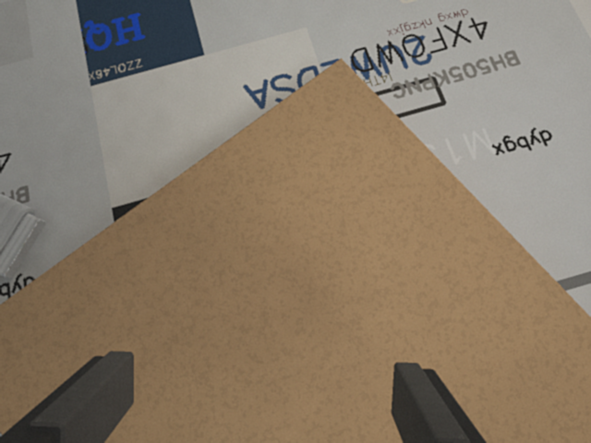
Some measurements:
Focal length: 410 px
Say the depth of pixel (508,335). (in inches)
6.3 in
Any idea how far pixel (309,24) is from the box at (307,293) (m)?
0.165 m
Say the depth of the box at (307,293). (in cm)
16.7 cm
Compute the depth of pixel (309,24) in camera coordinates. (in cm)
24.5 cm
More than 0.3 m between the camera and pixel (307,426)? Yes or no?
no
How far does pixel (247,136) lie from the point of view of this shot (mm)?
185 mm
